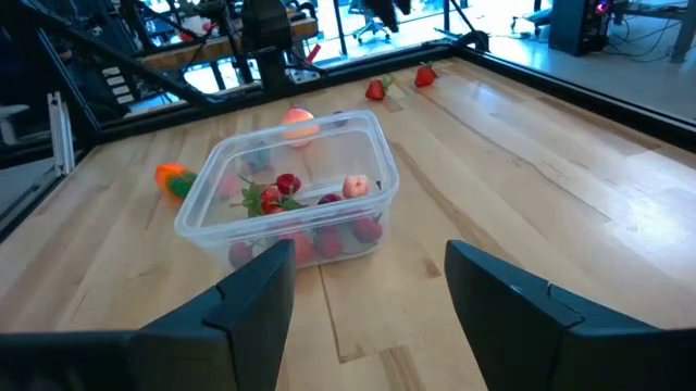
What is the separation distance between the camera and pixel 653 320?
0.665ft

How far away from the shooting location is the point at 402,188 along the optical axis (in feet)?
1.195

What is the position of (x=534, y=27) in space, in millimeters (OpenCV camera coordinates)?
(1883, -1682, 3523)

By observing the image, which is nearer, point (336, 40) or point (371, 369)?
point (371, 369)

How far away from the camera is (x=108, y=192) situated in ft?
1.604

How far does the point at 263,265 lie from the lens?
85mm

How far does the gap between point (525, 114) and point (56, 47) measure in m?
0.754

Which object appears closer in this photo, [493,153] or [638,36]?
[493,153]

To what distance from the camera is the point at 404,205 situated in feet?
1.112

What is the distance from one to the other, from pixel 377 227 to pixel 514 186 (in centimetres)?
15.6

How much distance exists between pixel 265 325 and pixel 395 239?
23.5 cm

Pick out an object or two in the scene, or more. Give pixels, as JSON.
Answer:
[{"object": "clear tupperware", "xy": [289, 201]}]

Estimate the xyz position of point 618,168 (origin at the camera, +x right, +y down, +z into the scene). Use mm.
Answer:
(251, -24, 324)

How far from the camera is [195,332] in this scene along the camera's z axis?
0.056 m

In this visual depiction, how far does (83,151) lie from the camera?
0.652m

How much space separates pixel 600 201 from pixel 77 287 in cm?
47.2

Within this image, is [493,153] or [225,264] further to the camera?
[493,153]

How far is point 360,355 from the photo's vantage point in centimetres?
21.9
